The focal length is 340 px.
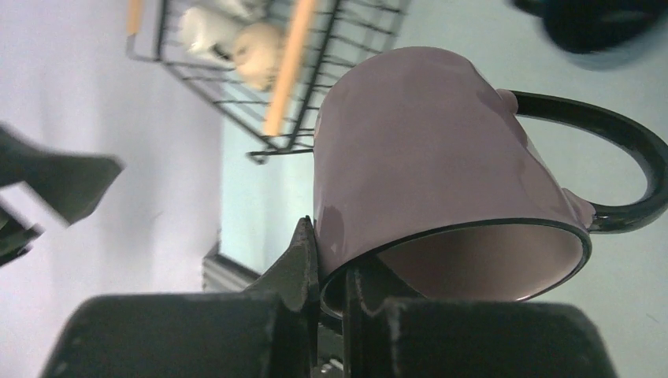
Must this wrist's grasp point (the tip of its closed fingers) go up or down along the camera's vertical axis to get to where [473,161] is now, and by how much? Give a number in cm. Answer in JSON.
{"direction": "up", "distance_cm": 2.5}

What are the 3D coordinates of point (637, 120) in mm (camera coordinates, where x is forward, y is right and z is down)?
(297, 266, -61)

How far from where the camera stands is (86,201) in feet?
0.889

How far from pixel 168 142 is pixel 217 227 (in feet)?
0.828

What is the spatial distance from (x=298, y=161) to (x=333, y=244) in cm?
50.9

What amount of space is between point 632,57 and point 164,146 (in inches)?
31.12

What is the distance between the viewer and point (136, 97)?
2.277ft

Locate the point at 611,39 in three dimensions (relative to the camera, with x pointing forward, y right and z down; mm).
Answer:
(301, 246, -134)

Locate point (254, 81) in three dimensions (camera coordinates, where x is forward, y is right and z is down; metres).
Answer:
(0.514, -0.124, -0.163)

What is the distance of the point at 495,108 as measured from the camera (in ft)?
0.371

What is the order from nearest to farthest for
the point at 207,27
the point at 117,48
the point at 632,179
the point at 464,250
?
1. the point at 464,250
2. the point at 632,179
3. the point at 207,27
4. the point at 117,48

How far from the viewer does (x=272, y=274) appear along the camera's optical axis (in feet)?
0.288

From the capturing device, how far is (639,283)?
0.302 metres

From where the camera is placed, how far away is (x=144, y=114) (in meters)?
0.711

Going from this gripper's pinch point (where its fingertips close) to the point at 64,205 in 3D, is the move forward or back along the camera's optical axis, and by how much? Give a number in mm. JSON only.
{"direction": "forward", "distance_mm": 123}

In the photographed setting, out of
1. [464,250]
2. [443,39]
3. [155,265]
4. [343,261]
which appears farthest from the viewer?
[155,265]

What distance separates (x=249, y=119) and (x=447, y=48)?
1.402 feet

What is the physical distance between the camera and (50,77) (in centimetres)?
58.7

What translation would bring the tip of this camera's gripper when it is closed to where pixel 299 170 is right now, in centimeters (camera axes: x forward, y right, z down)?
(45.1, -6.4, -5.0)

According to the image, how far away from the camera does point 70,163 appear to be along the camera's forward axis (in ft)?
0.859

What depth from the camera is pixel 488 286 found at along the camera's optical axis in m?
0.141

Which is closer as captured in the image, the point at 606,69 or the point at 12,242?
the point at 12,242

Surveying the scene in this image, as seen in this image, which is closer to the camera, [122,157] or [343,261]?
[343,261]

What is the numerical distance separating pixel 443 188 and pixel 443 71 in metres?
0.052

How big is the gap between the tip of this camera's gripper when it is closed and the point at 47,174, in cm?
25.7

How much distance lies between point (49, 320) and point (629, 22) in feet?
3.148

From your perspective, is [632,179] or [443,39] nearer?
[632,179]
